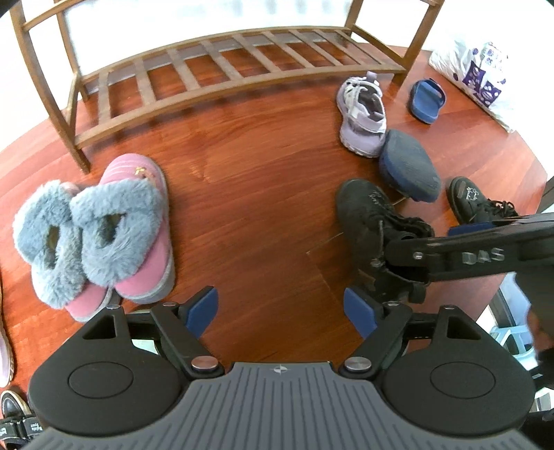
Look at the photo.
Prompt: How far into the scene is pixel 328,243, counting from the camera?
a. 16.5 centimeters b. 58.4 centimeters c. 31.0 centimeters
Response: c.

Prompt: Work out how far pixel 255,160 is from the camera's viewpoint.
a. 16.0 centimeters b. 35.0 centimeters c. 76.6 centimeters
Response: b.

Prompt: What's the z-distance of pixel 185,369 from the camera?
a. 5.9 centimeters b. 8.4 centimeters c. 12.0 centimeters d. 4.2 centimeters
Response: a.

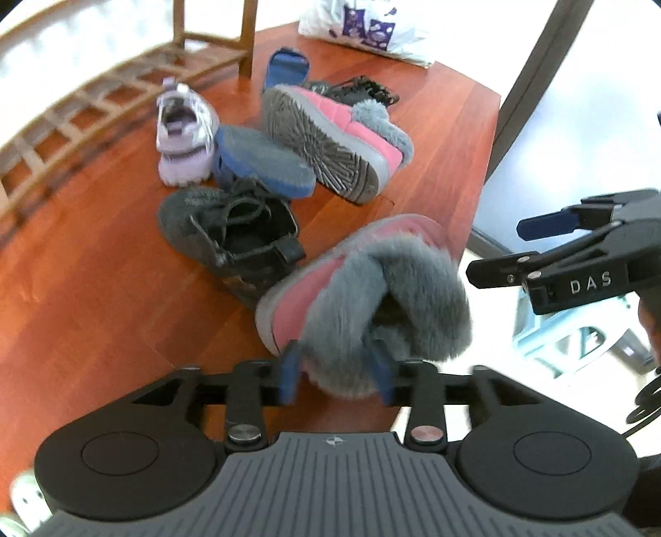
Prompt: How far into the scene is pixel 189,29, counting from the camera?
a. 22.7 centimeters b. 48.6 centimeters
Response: b.

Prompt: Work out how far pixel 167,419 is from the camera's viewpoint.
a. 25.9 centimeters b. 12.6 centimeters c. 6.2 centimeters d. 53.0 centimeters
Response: c.

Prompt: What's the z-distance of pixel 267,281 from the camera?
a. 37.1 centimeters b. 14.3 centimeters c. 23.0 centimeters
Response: c.

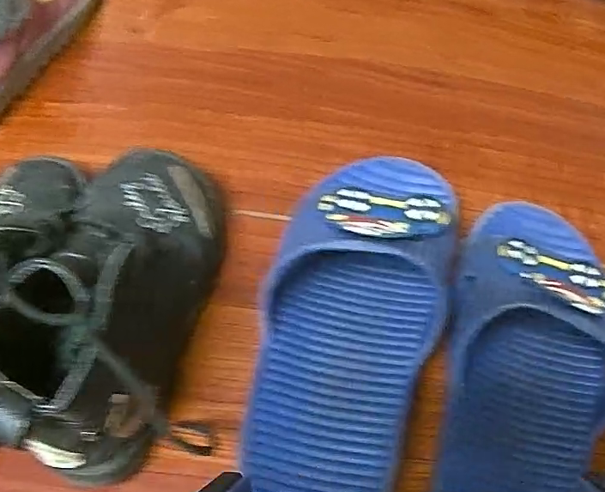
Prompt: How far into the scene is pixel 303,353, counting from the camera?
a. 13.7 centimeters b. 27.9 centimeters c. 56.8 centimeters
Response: b.

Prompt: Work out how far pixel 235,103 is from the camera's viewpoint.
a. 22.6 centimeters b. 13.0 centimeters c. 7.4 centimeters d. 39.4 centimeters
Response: d.

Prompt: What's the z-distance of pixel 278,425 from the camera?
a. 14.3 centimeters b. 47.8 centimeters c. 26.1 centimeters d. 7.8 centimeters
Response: c.

